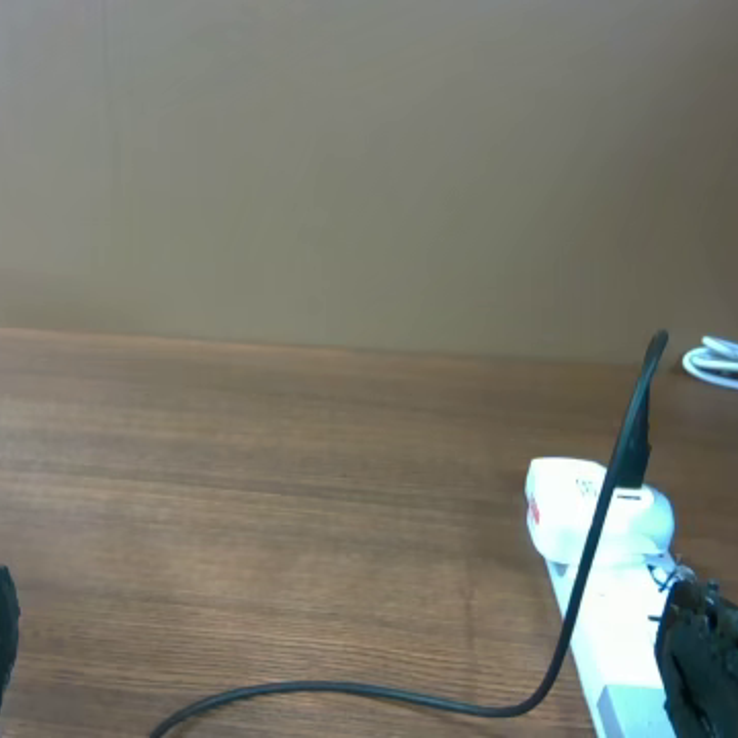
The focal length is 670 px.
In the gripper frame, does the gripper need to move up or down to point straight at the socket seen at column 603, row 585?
You'd move down.
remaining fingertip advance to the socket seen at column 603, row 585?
It's 7.2 inches.
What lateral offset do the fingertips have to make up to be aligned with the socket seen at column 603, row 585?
5.1 inches to the right, more or less.
